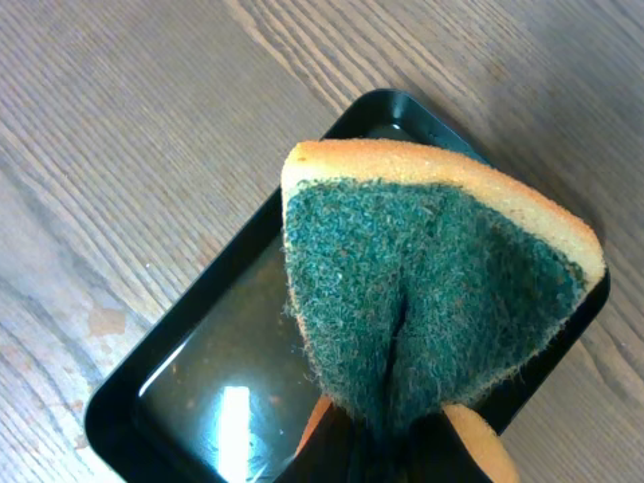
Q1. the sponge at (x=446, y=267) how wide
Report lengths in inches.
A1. Around 1.9 inches, I'd say.

